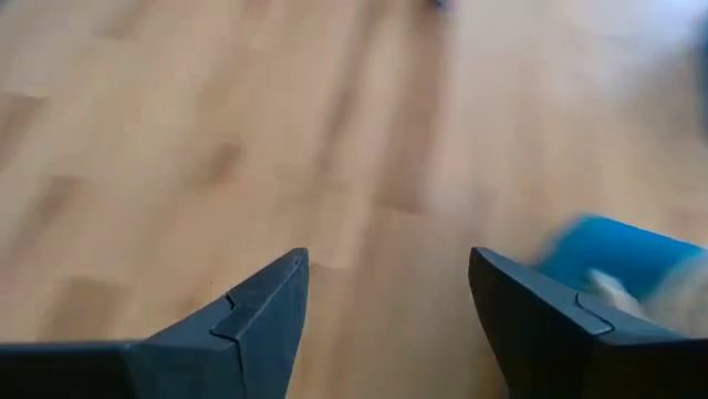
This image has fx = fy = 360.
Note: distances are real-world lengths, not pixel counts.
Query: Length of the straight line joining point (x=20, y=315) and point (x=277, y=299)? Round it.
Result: Somewhere around 25 centimeters.
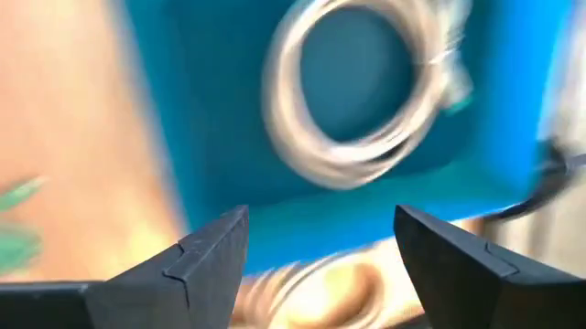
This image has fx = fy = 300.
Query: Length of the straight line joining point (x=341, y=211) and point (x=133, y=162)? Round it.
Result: Somewhere around 16 centimeters.
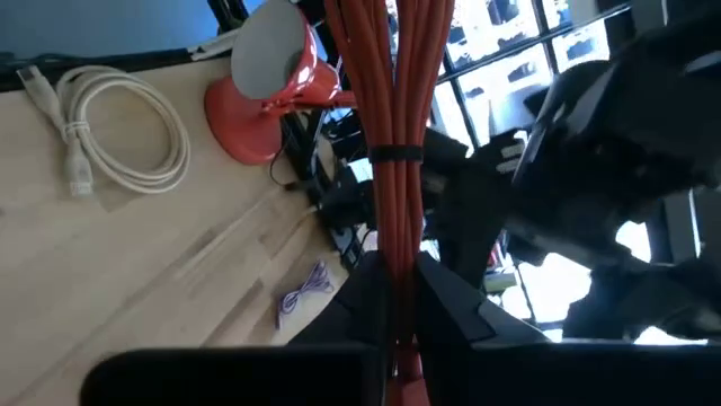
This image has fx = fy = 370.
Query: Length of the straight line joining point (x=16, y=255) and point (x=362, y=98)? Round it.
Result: Somewhere around 36 centimeters.
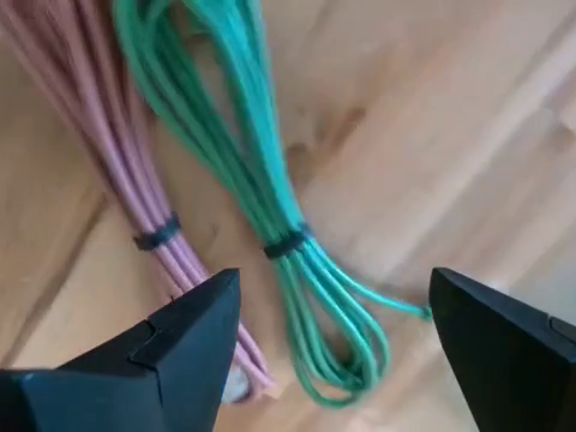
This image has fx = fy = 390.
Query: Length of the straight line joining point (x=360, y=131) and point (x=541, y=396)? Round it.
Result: Somewhere around 8 centimeters.
